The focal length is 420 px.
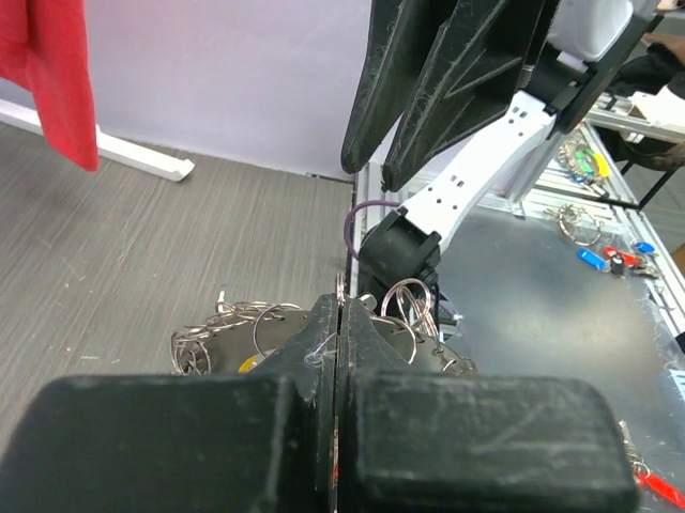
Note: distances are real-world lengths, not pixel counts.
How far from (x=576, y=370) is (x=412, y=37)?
0.54 m

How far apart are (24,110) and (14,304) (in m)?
0.36

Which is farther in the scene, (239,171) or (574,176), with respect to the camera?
(574,176)

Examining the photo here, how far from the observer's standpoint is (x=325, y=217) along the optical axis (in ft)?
2.15

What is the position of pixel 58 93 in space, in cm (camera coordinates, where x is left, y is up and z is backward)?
(27.9, 16.2, -40.7)

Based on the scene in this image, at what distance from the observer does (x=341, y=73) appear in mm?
643

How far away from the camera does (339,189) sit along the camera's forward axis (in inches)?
27.85

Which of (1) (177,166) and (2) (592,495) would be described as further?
(1) (177,166)

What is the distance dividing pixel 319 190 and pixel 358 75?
0.619ft

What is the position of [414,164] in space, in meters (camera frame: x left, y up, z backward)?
(-0.026, 0.035, -0.153)

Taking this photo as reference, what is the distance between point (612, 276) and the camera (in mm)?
694

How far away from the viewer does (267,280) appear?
55.4 centimetres

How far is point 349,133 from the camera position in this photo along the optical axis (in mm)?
153

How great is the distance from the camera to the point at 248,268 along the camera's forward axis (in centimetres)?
56.0

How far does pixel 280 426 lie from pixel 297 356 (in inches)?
2.18

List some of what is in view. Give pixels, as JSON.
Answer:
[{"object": "keyring", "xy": [412, 305]}]

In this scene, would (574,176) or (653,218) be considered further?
(653,218)

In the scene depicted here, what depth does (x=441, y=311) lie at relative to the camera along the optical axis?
57.0 centimetres
